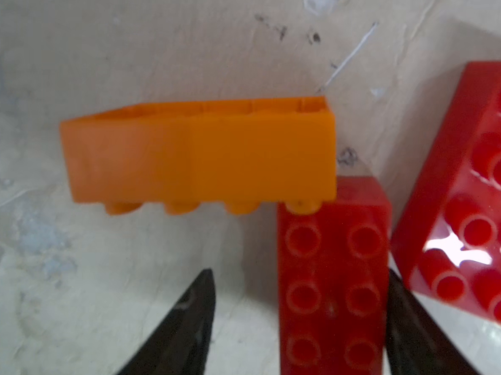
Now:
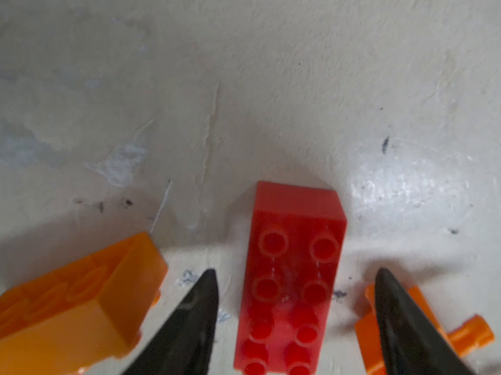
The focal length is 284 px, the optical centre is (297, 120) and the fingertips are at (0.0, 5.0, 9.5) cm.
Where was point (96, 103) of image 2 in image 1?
out of view
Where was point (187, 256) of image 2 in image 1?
[356, 130]
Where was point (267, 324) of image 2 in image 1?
[490, 225]
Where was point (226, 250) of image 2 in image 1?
[404, 137]
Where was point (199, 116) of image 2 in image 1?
out of view
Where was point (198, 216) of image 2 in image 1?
[389, 81]
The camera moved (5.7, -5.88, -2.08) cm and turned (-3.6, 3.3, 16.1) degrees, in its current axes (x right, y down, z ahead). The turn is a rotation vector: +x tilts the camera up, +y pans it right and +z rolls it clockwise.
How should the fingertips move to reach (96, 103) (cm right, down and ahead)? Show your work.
Match in image 1: out of view, so can't triangulate
Depth ≈ 9.8 cm
Right of the camera = (x - centre x) · depth / focal length = (96 - 297) · 9.8 / 284 = -6.9 cm
Down from the camera = (y - centre y) · depth / focal length = (103 - 120) · 9.8 / 284 = -0.6 cm
Offset = (right, down, depth) - fingertips = (-6.9, -0.6, 9.8) - (0.0, 5.0, 9.5) = (-6.9, -5.6, 0.3) cm
Between the fingers? no
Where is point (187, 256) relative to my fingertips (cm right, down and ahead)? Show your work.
Match in image 1: (356, 130)
Lens distortion: small
With the camera's turn undone = (356, 130) rotated by (3.6, -3.3, -16.1) degrees = (337, 98)
Parallax in y = 98 - 256 = -158 px
Pixels from centre = 98 - 120 = -22 px
Depth = (focal length · move down - pixels from centre · move ahead) / parallax = (284 · (-5.88) - (-22) · (-2.08)) / (-158) = (-1669.92 - 45.76) / (-158) = -1715.68 / (-158) = 10.9 cm
Right of the camera ≈ -4.2 cm
Down from the camera ≈ 4.9 cm
Offset = (right, down, depth) - fingertips = (-4.2, 4.9, 10.9) - (0.0, 5.0, 9.5) = (-4.2, -0.1, 1.4) cm
Between the fingers? maybe
